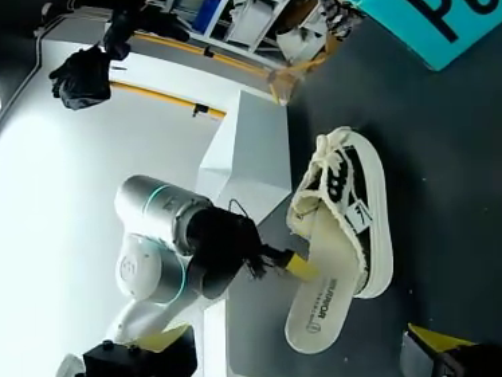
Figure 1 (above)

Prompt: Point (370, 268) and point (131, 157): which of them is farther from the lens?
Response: point (131, 157)

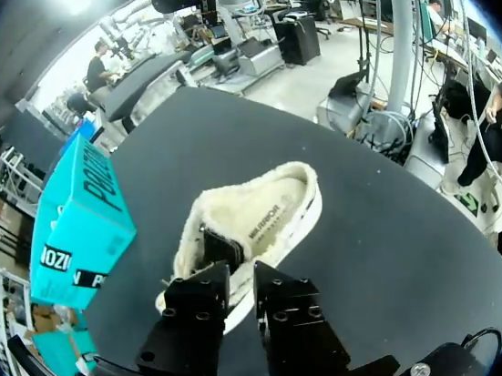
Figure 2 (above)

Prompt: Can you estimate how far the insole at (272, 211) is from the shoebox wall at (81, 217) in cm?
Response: about 30 cm

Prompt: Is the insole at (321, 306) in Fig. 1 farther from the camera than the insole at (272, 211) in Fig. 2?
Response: yes

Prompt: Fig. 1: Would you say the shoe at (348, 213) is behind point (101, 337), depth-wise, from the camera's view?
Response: no

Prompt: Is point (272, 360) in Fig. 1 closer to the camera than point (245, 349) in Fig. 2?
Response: no

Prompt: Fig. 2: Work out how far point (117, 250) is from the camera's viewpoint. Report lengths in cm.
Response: about 29 cm

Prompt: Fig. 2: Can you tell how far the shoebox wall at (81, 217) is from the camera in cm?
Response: about 21 cm

